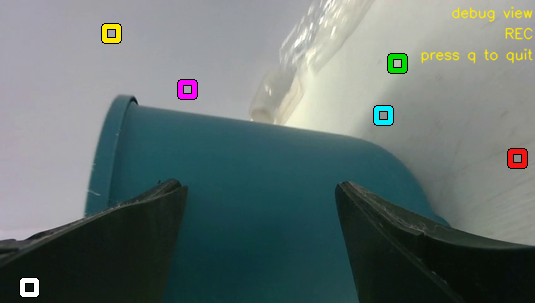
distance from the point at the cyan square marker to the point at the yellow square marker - 42.9 cm
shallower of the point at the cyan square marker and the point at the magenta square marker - the point at the cyan square marker
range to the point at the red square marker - 19.7 cm
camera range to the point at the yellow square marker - 43.5 cm
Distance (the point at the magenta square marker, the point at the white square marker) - 53.2 cm
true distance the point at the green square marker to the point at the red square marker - 15.6 cm
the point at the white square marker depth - 5.4 cm
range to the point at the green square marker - 30.8 cm
